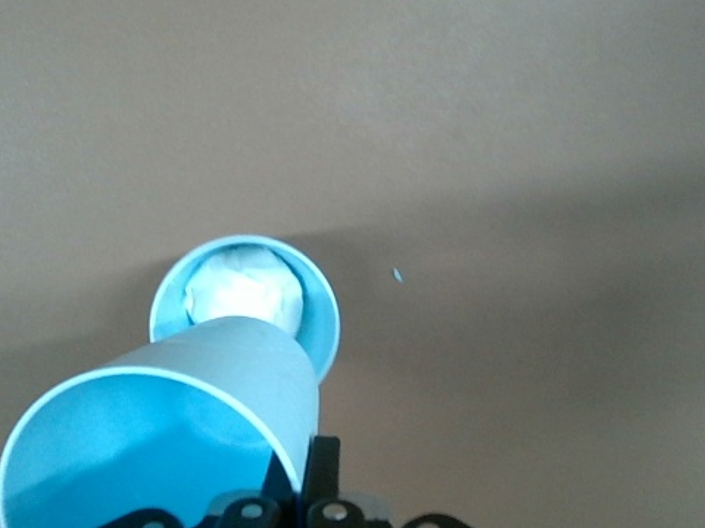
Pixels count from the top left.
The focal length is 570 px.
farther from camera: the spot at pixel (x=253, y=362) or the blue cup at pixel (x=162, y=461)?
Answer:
The blue cup.
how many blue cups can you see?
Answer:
There are two blue cups.
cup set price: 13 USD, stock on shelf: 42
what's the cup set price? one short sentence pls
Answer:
The cup set price is 13 USD.
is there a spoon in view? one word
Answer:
No
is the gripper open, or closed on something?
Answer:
closed on a blue cup
